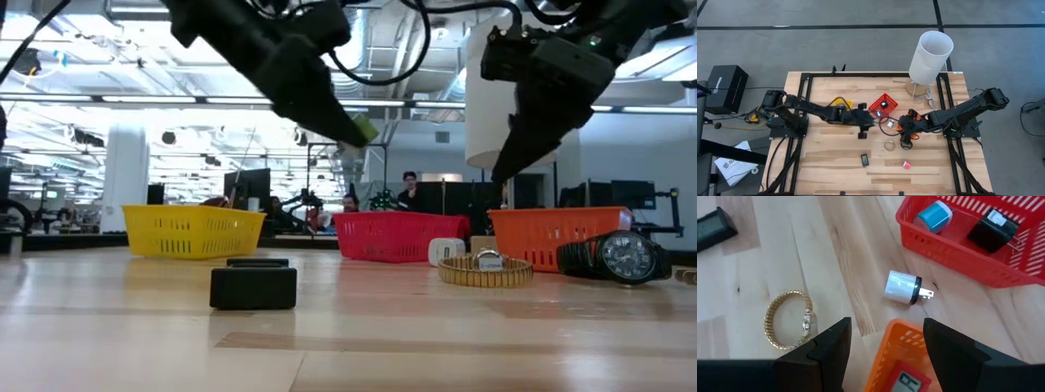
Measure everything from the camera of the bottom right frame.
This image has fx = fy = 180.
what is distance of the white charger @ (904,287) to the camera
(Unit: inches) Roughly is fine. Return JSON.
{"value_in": 7}
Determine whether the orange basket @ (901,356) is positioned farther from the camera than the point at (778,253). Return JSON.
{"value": false}
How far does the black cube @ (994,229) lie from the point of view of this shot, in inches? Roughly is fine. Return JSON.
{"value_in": 8}
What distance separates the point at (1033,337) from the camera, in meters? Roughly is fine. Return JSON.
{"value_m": 0.19}
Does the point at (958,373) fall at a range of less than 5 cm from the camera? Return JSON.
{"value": false}
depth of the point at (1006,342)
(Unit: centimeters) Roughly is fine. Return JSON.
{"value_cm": 19}
